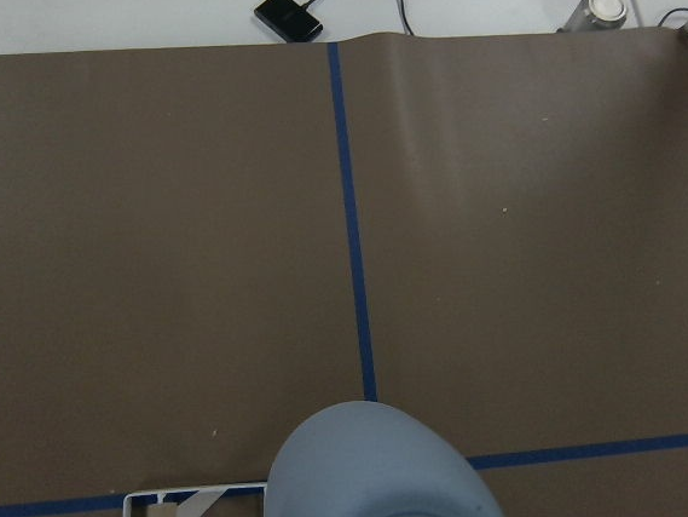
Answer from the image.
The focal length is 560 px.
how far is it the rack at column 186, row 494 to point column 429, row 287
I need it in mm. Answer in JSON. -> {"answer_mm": 256}
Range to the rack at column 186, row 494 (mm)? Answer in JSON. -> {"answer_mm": 438}
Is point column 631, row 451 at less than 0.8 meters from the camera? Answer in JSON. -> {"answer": true}
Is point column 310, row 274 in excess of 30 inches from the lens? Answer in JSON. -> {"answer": false}
